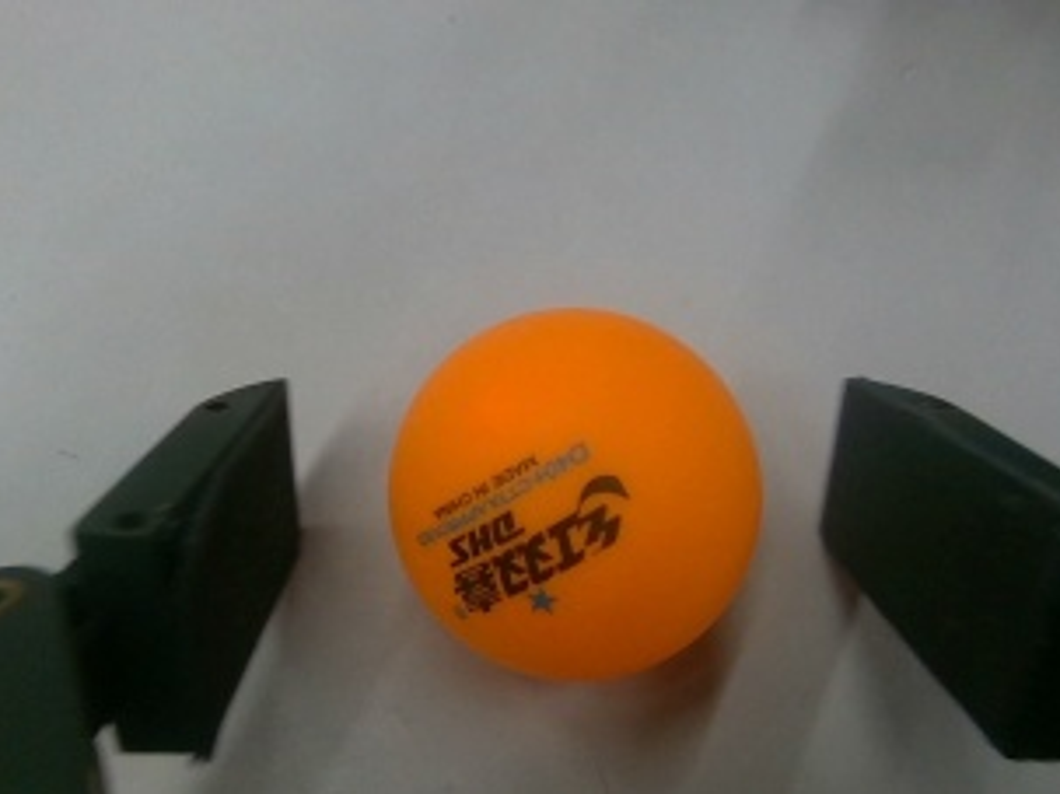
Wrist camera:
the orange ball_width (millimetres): 36
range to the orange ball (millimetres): 64
